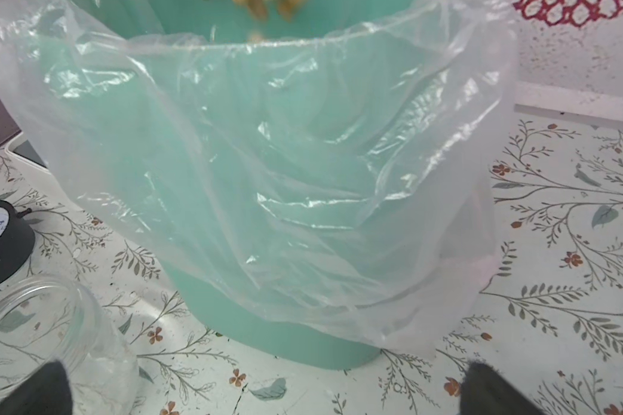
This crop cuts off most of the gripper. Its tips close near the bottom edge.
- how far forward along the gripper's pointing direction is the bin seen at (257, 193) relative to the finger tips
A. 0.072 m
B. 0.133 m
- A
